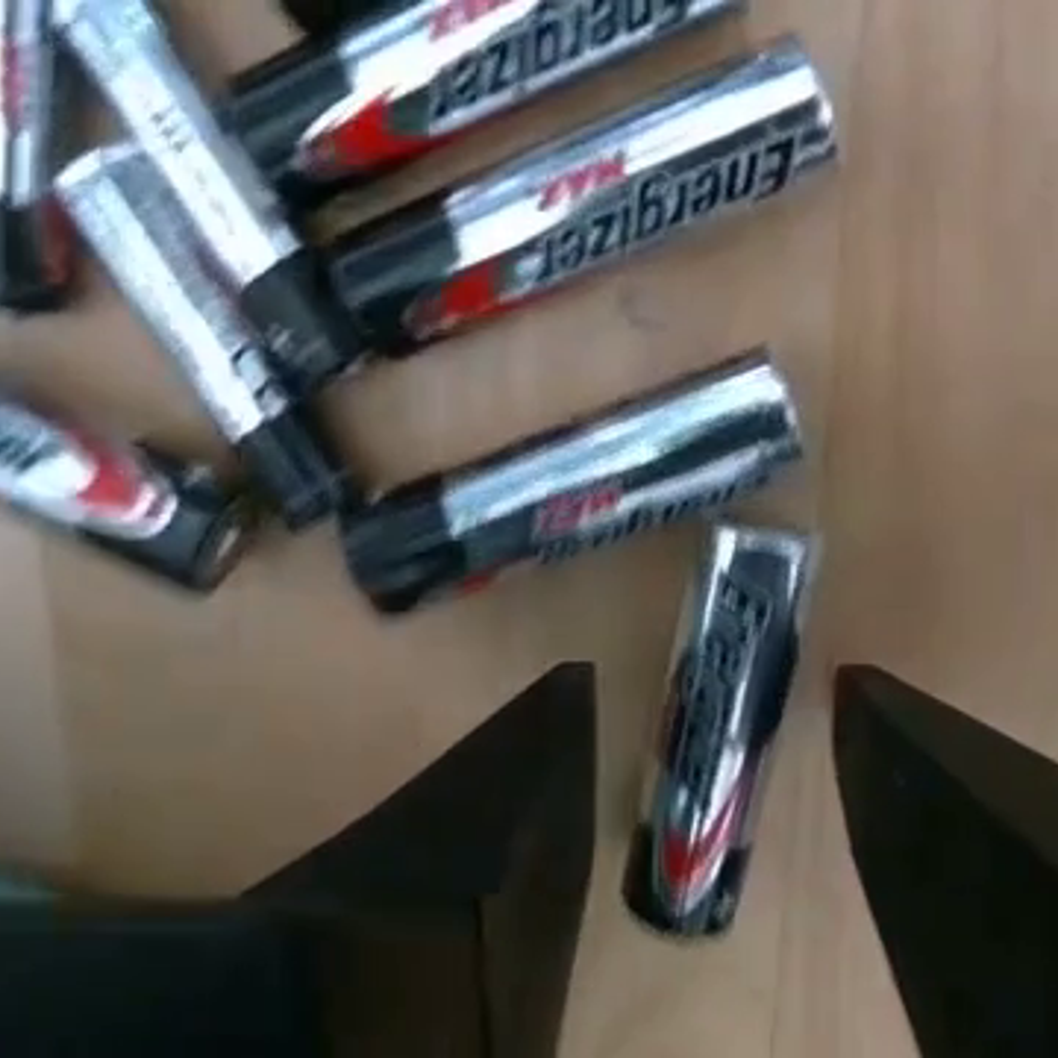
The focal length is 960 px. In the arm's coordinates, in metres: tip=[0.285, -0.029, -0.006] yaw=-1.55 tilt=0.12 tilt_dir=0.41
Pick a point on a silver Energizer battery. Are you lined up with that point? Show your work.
Silver Energizer battery: at (742, 618)
Where the gripper would land: (737, 705)
Gap right in the picture ≈ -0.001 m
Gap up in the picture ≈ 0.012 m
Picture right, in the arm's axes = (cos(yaw), sin(yaw)) = (cos(-1.55), sin(-1.55)) = (0.021, -1.000)
Picture up, in the arm's axes = (-sin(yaw), cos(yaw)) = (1.000, 0.021)
Move = gap right · picture right + gap up · picture up = -0.001 · (0.021, -1.000) + 0.012 · (1.000, 0.021) = (0.012, 0.001) m
New position = tip + move = (0.285, -0.029) + (0.012, 0.001) = (0.297, -0.028) m
Distance to move = √(0.012² + 0.001²) = 0.012 m
Lined up (within 0.02 m)? 0.012 < 0.02, so yes
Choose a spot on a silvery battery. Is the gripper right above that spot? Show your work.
Silvery battery: at (218, 163)
Where the gripper would land: (737, 705)
Gap right in the picture ≈ -0.052 m
Gap up in the picture ≈ 0.058 m
Picture right, in the arm's axes = (cos(yaw), sin(yaw)) = (cos(-1.55), sin(-1.55)) = (0.021, -1.000)
Picture up, in the arm's axes = (-sin(yaw), cos(yaw)) = (1.000, 0.021)
Move = gap right · picture right + gap up · picture up = -0.052 · (0.021, -1.000) + 0.058 · (1.000, 0.021) = (0.057, 0.053) m
New position = tip + move = (0.285, -0.029) + (0.057, 0.053) = (0.342, 0.024) m
Distance to move = √(0.057² + 0.053²) = 0.078 m
Lined up (within 0.02 m)? 0.078 ≥ 0.02, so no
